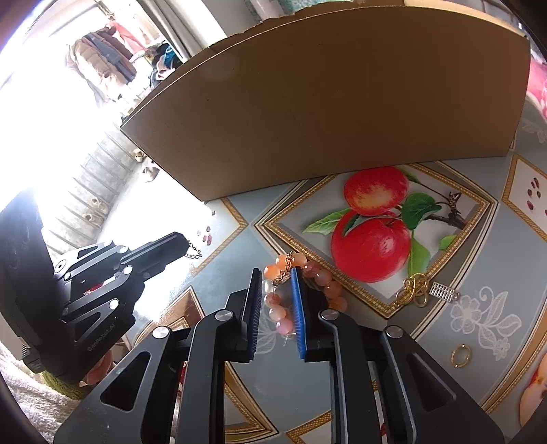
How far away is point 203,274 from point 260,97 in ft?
0.446

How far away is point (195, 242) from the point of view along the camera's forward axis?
18.3 cm

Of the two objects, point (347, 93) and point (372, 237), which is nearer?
point (347, 93)

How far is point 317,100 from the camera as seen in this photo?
0.316ft

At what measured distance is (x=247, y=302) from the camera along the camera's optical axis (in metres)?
0.087

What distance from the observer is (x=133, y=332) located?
16.5 centimetres

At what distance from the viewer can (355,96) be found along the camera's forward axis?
0.090m

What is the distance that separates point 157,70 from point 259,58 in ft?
7.200

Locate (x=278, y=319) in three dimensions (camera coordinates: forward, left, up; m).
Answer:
(0.112, 0.001, -0.054)

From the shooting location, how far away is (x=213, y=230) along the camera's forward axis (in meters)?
0.180

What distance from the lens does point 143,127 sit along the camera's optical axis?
11.3 cm

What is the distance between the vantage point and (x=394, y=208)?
12.1 centimetres

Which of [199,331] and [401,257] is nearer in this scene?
[199,331]

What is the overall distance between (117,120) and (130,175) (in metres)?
0.685

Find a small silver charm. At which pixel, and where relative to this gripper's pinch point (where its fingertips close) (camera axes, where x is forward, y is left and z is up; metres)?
(443, 292), offset (-0.045, -0.088, -0.001)

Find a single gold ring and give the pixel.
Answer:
(461, 355)

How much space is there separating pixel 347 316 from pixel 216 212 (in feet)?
0.492

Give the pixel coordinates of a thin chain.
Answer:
(193, 251)

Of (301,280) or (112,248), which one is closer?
(301,280)

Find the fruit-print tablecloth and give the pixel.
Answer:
(462, 239)

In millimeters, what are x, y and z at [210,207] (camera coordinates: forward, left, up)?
(197, 68, 17)

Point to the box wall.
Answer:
[325,102]
